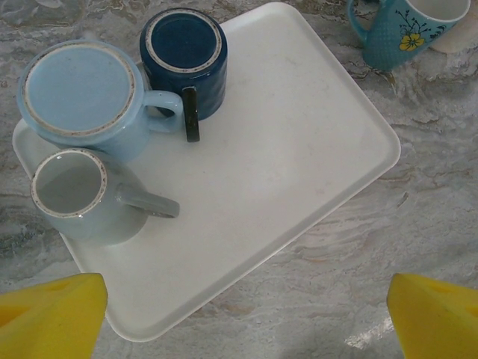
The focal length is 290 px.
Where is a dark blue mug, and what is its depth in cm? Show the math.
Pixel: (183, 44)
Edges: (157, 15), (219, 105)
Span in pixels = sqrt((219 - 157)^2 + (105 - 15)^2) = 109 px
Physical span: about 10.9 cm
Depth = focal length * physical span / span in pixels = 290 * 10.9 / 109 = 29.0 cm
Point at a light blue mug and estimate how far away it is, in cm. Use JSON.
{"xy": [82, 97], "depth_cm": 24.8}
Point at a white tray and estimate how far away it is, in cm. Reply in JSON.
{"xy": [296, 140], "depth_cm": 35.6}
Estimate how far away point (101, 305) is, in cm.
9.2
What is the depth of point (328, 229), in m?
0.335
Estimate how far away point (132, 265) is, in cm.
29.6
